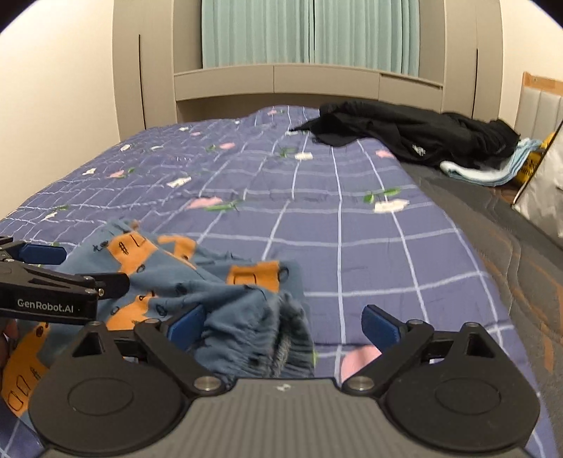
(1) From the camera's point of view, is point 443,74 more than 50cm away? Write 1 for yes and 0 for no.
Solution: 1
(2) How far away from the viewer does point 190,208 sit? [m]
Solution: 0.323m or so.
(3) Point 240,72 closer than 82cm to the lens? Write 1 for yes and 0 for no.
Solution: 0
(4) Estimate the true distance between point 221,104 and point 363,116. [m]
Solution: I get 1.267m.
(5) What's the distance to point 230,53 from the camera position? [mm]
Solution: Maybe 1661mm.
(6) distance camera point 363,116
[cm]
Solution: I'd estimate 75.2cm.
